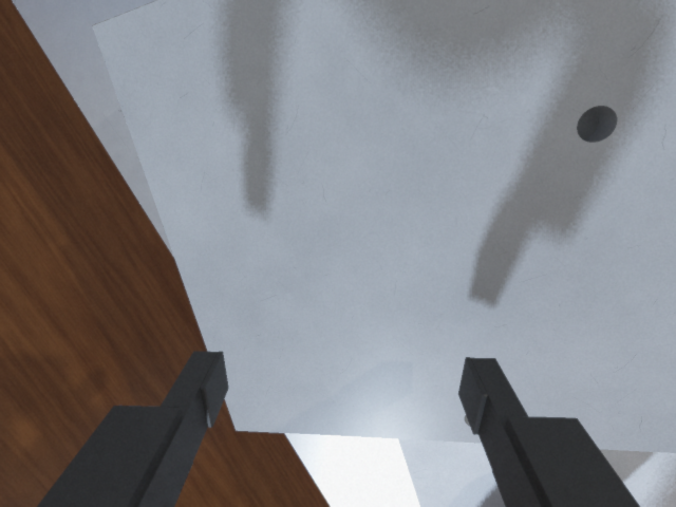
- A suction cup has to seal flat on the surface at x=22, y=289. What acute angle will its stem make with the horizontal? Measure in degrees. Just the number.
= 0
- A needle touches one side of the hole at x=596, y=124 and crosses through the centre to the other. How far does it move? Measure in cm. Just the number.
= 1.1
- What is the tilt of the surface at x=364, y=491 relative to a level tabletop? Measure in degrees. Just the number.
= 0
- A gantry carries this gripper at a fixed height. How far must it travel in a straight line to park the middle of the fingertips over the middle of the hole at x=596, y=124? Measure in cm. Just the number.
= 10.9
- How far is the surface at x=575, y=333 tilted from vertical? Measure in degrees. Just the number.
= 90
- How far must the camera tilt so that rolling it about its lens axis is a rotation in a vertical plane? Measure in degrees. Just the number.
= 65
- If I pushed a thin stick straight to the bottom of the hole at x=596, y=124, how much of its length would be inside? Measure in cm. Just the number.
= 1.3
